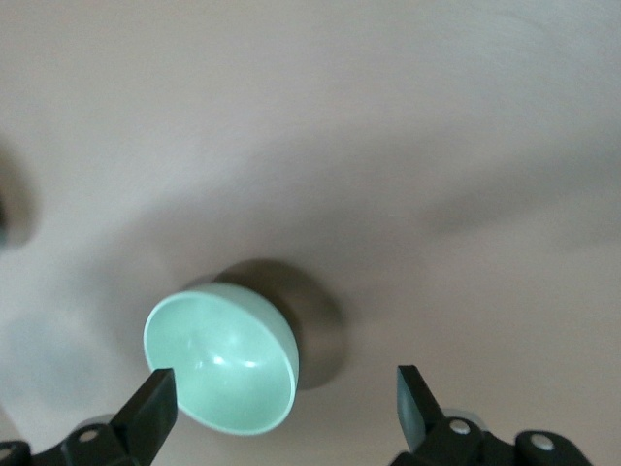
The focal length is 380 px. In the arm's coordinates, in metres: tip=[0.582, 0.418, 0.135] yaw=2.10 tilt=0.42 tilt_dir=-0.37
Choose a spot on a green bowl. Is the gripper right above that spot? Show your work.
Green bowl: pixel (227, 344)
Spot straight below the gripper: (356, 250)
Error right in the picture ≈ -0.109 m
Error up in the picture ≈ -0.096 m
Picture right, in the arm's axes = (cos(yaw), sin(yaw)) = (cos(2.10), sin(2.10)) = (-0.505, 0.863)
Picture up, in the arm's axes = (-sin(yaw), cos(yaw)) = (-0.863, -0.505)
Move = error right × picture right + error up × picture up = -0.109 × (-0.505, 0.863) + (-0.096) × (-0.863, -0.505) = (0.138, -0.046) m
New position = tip + move = (0.582, 0.418) + (0.138, -0.046) = (0.720, 0.372) m
Distance to move = √(0.138² + (-0.046)²) = 0.145 m
Lined up (within 0.02 m)? 0.145 ≥ 0.02, so no
